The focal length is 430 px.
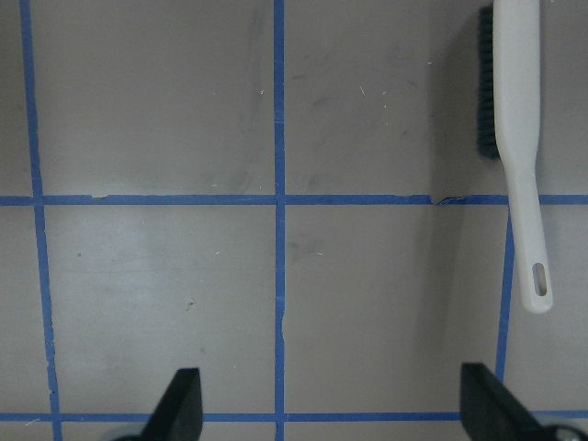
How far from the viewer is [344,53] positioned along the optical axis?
1.348 ft

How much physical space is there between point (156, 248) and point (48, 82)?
0.629 feet

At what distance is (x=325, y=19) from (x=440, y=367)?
1.238ft

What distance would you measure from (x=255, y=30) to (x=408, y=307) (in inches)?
12.52

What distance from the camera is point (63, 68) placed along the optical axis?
0.410 metres

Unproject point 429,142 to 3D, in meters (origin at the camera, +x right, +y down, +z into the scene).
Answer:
(0.134, -0.079, 0.425)

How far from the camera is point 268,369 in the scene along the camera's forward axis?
461 millimetres

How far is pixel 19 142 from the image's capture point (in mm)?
421

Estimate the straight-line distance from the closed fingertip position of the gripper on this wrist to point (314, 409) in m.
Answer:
0.342

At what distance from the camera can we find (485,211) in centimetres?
43.6

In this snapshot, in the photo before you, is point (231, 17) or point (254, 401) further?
point (254, 401)

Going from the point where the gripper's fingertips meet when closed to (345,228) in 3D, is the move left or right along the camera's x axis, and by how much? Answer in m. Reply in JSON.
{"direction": "right", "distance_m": 0.040}

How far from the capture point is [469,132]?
0.424 meters

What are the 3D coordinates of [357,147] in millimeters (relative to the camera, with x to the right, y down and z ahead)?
(62, -74, 425)

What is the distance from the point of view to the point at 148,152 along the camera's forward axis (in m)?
0.424

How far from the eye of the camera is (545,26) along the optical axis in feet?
1.340

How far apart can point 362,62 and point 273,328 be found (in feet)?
0.933

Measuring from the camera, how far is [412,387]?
0.465 meters

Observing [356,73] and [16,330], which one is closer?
[356,73]

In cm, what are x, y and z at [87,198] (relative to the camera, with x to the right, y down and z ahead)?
(-20.9, -2.3, 43.0)

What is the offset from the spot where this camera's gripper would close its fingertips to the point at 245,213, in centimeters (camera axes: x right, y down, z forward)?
(-6.2, -6.6, 27.4)

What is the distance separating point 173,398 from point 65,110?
0.383 metres

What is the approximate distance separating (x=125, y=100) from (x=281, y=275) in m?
0.232

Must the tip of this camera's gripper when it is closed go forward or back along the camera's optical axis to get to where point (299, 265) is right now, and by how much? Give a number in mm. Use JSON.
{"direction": "forward", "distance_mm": 283}
